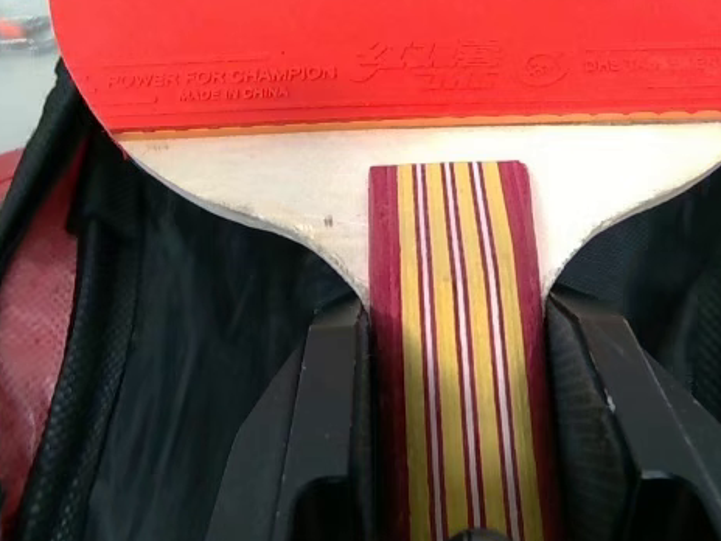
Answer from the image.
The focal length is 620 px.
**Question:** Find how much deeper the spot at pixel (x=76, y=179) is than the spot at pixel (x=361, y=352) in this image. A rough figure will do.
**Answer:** 58 mm

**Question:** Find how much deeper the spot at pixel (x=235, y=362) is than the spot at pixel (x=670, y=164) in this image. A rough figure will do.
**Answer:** 22 mm

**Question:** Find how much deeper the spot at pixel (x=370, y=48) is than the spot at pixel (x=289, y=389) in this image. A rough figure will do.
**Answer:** 37 mm

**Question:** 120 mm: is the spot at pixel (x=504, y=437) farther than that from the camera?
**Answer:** no

